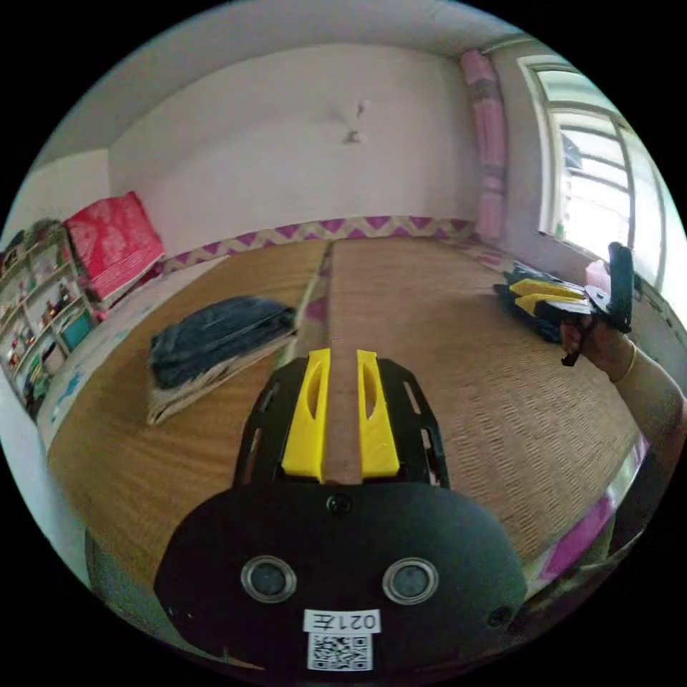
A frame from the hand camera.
Operator: dist pixel (295,237) to pixel (300,189)?
A. 0.42 meters
B. 0.29 meters
Robot: A
Operator: How far off is pixel (216,262) from whoever took this picture?
A. 6.48 meters
B. 3.94 meters
C. 2.39 meters
D. 1.45 meters
Robot: D
Operator: Which is the more faraway one, pixel (202,215) or pixel (218,312)?
A. pixel (218,312)
B. pixel (202,215)
Robot: B
Operator: Pixel (202,215) and pixel (218,312): distance?
A. 1.87 meters
B. 3.62 meters
C. 0.96 meters
Robot: A
